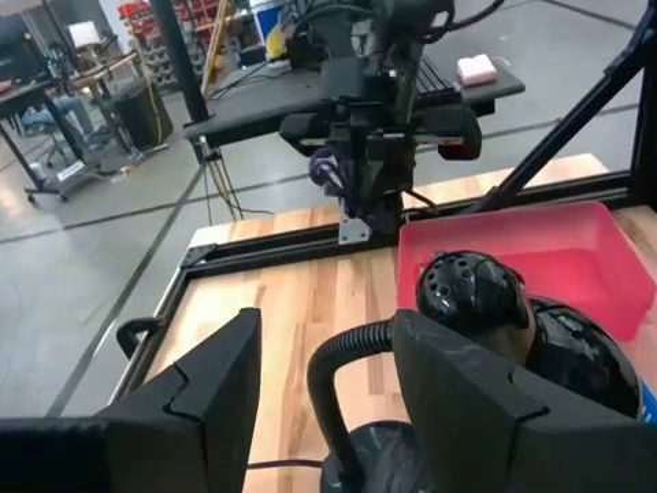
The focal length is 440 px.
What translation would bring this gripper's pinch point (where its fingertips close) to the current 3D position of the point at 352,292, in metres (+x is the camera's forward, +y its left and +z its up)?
(0.546, -0.033, -0.047)

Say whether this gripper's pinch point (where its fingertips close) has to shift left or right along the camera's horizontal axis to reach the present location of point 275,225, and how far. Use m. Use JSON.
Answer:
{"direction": "left", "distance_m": 0.104}

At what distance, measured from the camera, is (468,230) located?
642 mm

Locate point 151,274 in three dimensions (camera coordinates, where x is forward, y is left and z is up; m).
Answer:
(2.498, 1.034, -0.163)

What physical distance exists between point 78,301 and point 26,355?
1.310 feet

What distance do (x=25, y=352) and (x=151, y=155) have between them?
254.3 centimetres

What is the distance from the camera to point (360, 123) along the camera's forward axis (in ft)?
1.358

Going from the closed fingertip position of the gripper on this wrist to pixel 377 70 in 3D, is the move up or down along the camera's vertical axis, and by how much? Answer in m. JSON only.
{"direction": "up", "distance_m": 0.160}

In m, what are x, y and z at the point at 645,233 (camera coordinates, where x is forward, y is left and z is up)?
(0.608, -0.408, 0.017)

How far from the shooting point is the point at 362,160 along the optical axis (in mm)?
421

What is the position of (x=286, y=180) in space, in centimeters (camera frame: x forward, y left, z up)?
(303.8, 29.2, 45.5)

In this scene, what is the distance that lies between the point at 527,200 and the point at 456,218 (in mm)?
157

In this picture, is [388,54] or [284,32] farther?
[284,32]

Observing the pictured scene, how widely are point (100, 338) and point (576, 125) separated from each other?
2.195 meters

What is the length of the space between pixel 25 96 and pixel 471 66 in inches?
144.46

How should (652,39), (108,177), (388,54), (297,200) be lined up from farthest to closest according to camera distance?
1. (108,177)
2. (297,200)
3. (652,39)
4. (388,54)

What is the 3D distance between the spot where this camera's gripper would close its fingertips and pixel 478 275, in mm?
148

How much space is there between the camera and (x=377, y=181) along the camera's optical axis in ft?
1.345

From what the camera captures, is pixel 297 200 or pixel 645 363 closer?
pixel 645 363

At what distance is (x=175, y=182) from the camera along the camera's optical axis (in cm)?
351.6

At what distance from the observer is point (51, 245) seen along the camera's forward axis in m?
3.122

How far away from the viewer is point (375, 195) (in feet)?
1.366

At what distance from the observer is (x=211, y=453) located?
0.060 metres

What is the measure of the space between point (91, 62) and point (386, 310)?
462.0 cm

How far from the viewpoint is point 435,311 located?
0.241 m

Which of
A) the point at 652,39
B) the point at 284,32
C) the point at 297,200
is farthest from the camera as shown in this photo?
the point at 297,200
